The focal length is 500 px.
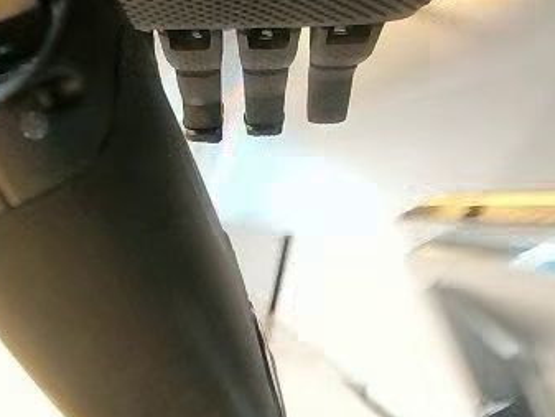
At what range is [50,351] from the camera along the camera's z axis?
70mm

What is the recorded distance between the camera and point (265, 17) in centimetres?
8.3

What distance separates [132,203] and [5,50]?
0.023 m

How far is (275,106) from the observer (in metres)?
0.177

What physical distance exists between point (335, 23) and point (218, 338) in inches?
2.29

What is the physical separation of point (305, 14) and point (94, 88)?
4.0 centimetres

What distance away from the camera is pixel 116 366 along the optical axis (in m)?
0.072

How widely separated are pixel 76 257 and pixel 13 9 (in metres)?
0.029

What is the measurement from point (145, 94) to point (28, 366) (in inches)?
1.88

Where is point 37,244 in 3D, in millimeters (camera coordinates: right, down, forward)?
(-30, 5, 59)

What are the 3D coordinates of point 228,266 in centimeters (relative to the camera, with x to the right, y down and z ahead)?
(-0.8, 1.0, 8.3)

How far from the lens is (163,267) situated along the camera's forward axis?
0.068 m

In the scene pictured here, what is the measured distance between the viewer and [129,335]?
2.73 inches

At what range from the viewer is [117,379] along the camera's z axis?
0.074 m

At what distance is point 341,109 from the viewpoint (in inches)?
6.85

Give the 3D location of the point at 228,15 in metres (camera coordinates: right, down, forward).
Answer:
(-0.008, -0.031, 0.081)

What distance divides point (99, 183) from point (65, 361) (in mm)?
30

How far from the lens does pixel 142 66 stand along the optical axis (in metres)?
0.062
